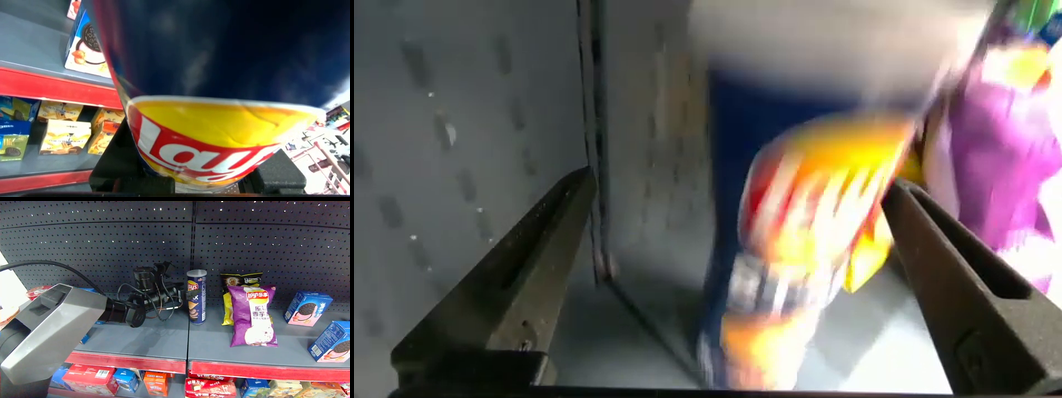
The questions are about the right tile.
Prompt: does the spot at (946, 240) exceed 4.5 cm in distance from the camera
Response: yes

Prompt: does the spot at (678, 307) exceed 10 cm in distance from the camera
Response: yes

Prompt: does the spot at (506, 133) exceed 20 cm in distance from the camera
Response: no

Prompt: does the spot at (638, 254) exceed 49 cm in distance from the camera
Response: no

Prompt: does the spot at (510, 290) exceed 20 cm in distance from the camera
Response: no

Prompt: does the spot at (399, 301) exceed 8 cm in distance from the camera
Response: yes

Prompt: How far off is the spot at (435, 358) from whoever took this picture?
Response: Maybe 6.2 cm.

